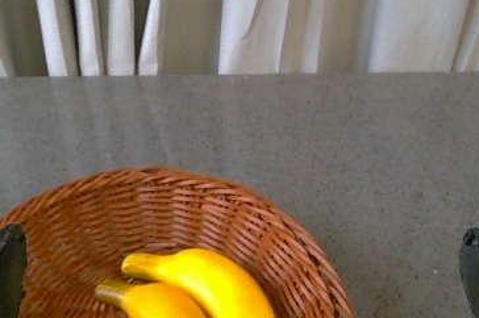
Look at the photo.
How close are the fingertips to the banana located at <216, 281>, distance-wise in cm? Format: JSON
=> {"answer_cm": 23.0}
